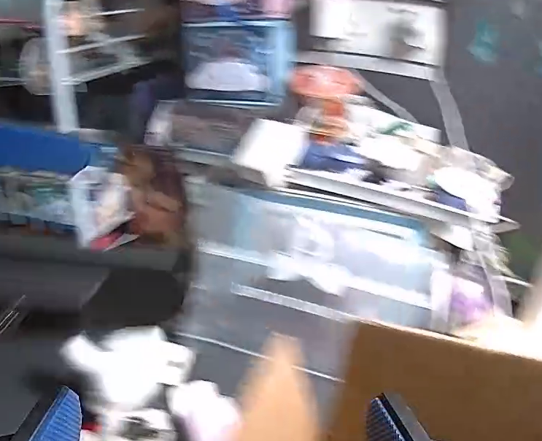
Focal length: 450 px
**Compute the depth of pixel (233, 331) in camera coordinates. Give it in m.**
Approximately 0.42 metres.

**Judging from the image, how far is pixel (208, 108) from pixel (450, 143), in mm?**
Approximately 292 millimetres.

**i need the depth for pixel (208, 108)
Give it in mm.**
Approximately 468 millimetres.

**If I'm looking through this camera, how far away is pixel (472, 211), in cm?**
Approximately 37 centimetres.

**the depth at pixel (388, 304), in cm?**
Approximately 38 centimetres.

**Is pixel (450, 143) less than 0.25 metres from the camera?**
No.

